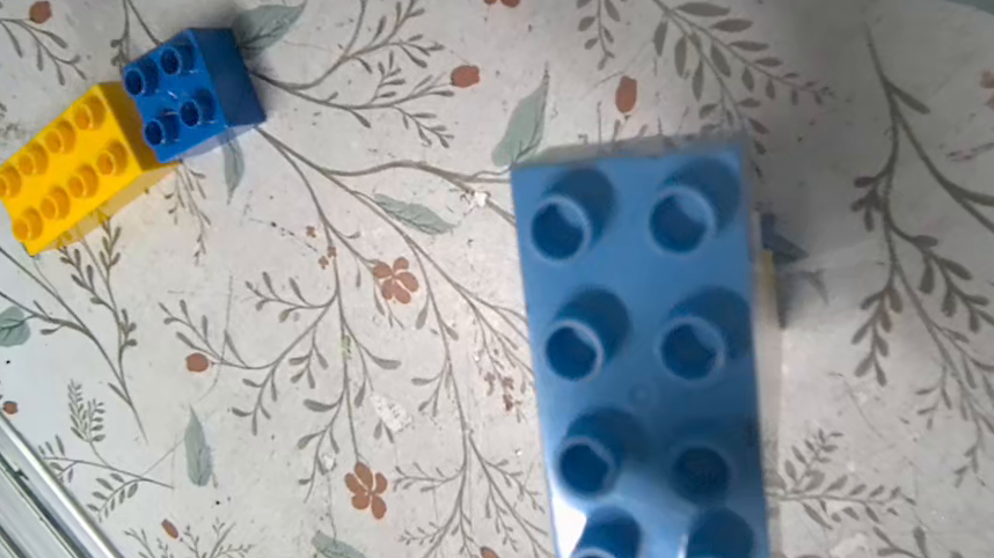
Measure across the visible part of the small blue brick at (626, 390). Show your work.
Physical span ≈ 3.0 cm
Endpoints: (538, 399), (756, 378)
Span in the image = √((756 - 538)² + (399 - 378)²) = 219 px
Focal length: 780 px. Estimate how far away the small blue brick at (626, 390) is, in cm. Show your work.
Distance from the camera = focal length · physical span / span in the image = 780 · 3.0 / 219 = 10.7 cm
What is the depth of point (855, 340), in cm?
21.0
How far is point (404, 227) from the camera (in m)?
0.250
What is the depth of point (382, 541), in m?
0.274
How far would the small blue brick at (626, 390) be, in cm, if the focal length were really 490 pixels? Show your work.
Distance from the camera = focal length · physical span / span in the image = 490 · 3.0 / 219 = 6.7 cm
